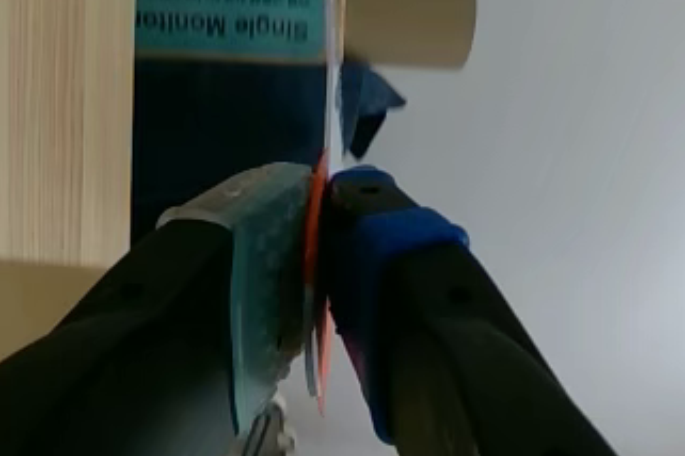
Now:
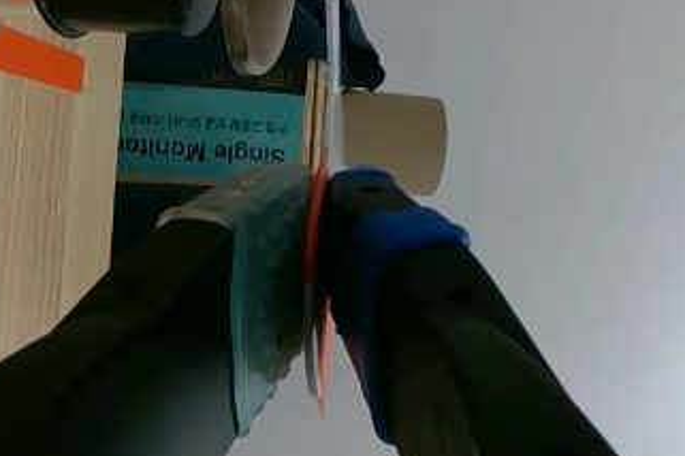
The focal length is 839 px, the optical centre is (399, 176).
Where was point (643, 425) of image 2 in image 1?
[667, 304]
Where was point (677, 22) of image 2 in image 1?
out of view
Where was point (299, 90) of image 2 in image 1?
out of view
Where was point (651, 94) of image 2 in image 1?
out of view
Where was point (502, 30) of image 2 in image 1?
out of view
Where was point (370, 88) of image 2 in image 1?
out of view
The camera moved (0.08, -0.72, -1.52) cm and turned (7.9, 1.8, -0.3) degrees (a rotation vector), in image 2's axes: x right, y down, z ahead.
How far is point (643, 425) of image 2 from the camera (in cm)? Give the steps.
Match in image 1: (667, 304)
Lens distortion: small
Without the rotation = (667, 304) rotated by (-7.9, -1.8, 0.3) degrees = (645, 425)
Shift in x = 645 - 643 = 2 px, too small to triangulate
Depth by eye ≈ 171.5 cm
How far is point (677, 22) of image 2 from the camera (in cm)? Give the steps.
Match in image 1: out of view, so can't triangulate
Depth by eye ≈ 107.3 cm
